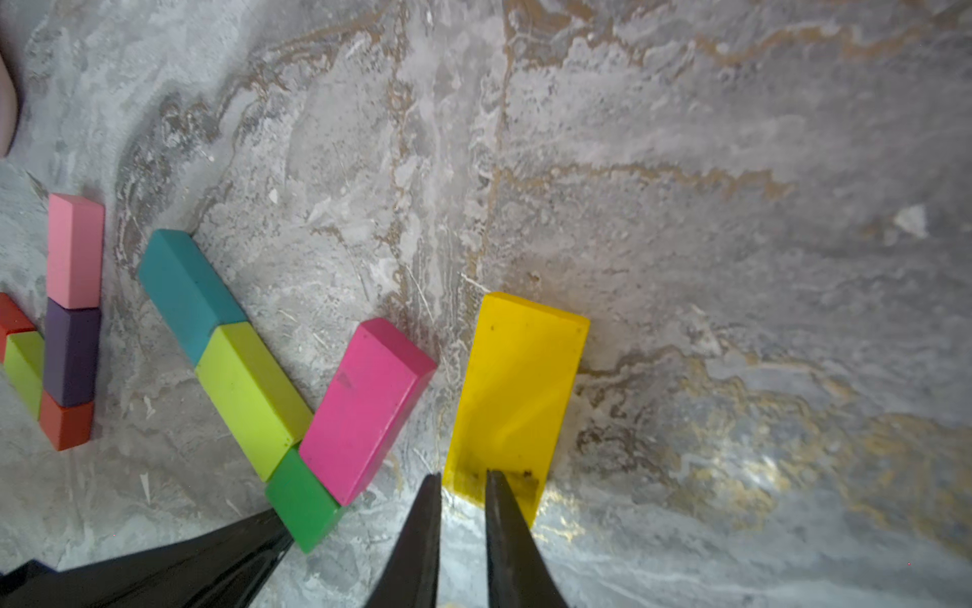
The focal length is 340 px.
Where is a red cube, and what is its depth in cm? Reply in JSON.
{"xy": [67, 423], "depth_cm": 22.2}
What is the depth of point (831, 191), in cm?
8.0
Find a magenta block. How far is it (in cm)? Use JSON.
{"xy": [366, 411], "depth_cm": 12.0}
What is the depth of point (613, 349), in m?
0.10
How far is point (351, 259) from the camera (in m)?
0.14
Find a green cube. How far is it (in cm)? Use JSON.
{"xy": [302, 500], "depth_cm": 13.5}
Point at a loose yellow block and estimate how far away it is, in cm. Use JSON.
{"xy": [518, 389], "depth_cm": 9.8}
